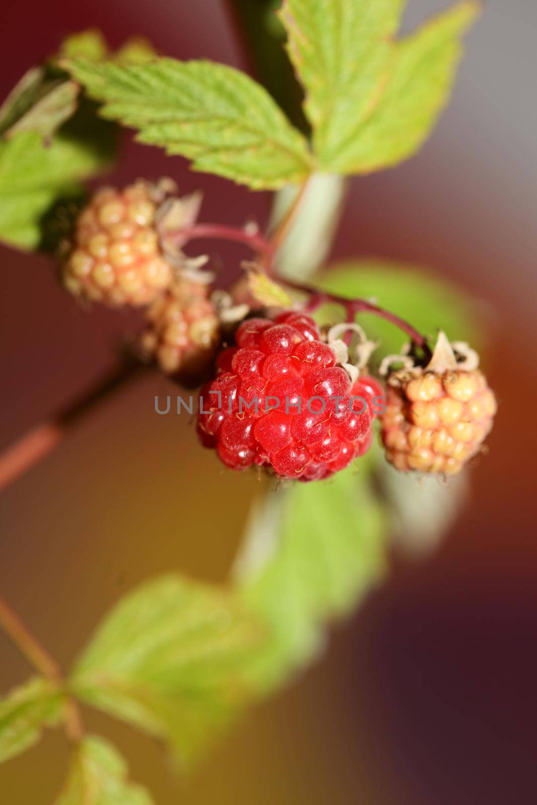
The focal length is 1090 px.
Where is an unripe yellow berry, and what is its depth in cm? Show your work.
Pixel: (118, 249)
Endpoints: (112, 304), (126, 188)
Size in the image = sqrt((126 - 112)^2 + (304 - 188)^2) = 117 px
Actual size ≈ 1.3 cm
Distance = focal length * actual size / size in the image = 1090 * 1.3 / 117 = 12.1 cm
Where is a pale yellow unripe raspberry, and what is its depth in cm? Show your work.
Pixel: (436, 416)
Endpoints: (397, 468), (474, 353)
Size in the image = sqrt((474 - 397)^2 + (468 - 353)^2) = 138 px
Actual size ≈ 1.3 cm
Distance = focal length * actual size / size in the image = 1090 * 1.3 / 138 = 10.3 cm
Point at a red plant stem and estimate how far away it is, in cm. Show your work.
Pixel: (306, 289)
Endpoints: (197, 224), (424, 342)
Size in the image = sqrt((424 - 197)^2 + (342 - 224)^2) = 256 px
Actual size ≈ 2.8 cm
Distance = focal length * actual size / size in the image = 1090 * 2.8 / 256 = 11.9 cm
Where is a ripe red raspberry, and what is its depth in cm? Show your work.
Pixel: (285, 402)
Endpoints: (217, 360), (362, 453)
Size in the image = sqrt((362 - 217)^2 + (453 - 360)^2) = 172 px
Actual size ≈ 1.6 cm
Distance = focal length * actual size / size in the image = 1090 * 1.6 / 172 = 10.1 cm
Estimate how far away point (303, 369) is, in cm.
10.0
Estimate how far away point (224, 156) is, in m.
0.116
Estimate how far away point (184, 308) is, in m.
0.115
